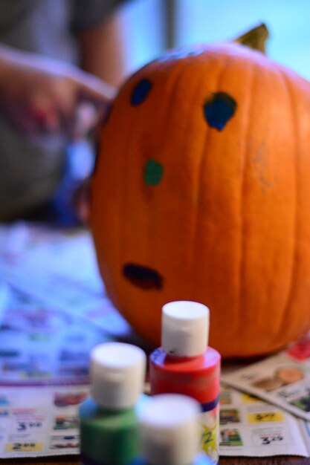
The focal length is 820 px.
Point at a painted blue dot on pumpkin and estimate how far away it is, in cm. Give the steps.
Position in the image: (219, 110)
Opposite edges: (212, 127), (226, 93)
Size in the image = sqrt((226 - 212)^2 + (127 - 93)^2) = 37 px
Actual size ≈ 3.0 cm
Depth = focal length * actual size / size in the image = 820 * 3.0 / 37 = 66.5 cm
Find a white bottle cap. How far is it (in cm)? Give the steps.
Position in the image: (117, 374)
Opposite edges: (114, 408), (120, 342)
Size in the image = sqrt((120 - 114)^2 + (408 - 342)^2) = 66 px
Actual size ≈ 3.6 cm
Depth = focal length * actual size / size in the image = 820 * 3.6 / 66 = 44.7 cm
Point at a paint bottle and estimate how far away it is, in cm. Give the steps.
Position in the image: (189, 366)
Opposite edges: (173, 302), (213, 463)
Size in the image = sqrt((213 - 173)^2 + (463 - 302)^2) = 166 px
Actual size ≈ 10.1 cm
Depth = focal length * actual size / size in the image = 820 * 10.1 / 166 = 49.9 cm
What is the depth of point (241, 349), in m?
0.690
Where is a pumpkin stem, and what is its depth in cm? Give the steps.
Position in the image: (255, 38)
Opposite edges: (233, 41), (268, 34)
Size in the image = sqrt((268 - 233)^2 + (41 - 34)^2) = 36 px
Actual size ≈ 3.2 cm
Depth = focal length * actual size / size in the image = 820 * 3.2 / 36 = 72.9 cm
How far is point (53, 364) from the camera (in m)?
0.715
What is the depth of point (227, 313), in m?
0.669
